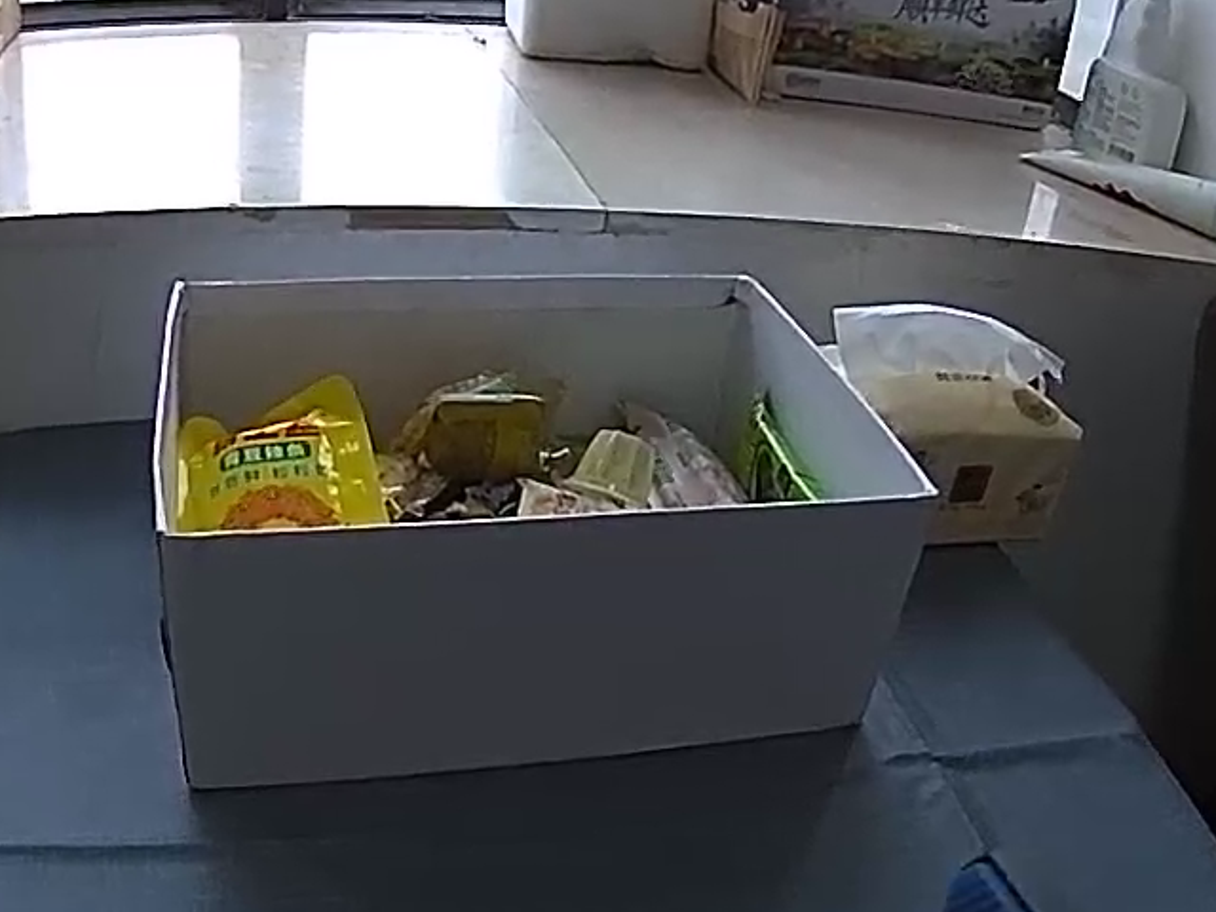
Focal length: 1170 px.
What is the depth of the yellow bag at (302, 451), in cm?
49.4
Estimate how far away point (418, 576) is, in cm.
39.2
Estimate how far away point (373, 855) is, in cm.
41.4
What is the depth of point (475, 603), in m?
0.404
